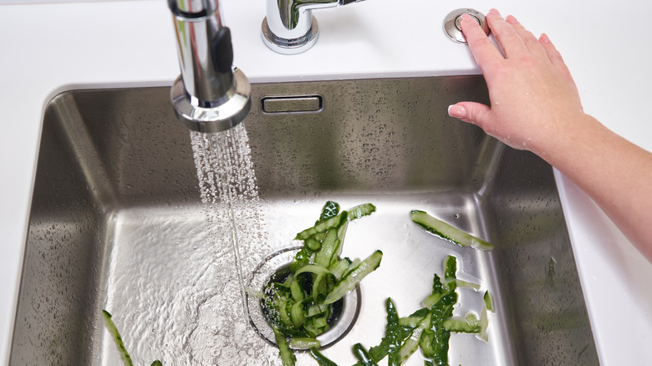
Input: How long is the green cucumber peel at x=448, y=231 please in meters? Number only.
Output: 0.095
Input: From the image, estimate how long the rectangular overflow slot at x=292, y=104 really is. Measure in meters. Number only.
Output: 0.060
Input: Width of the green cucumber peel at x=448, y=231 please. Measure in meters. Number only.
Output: 0.017
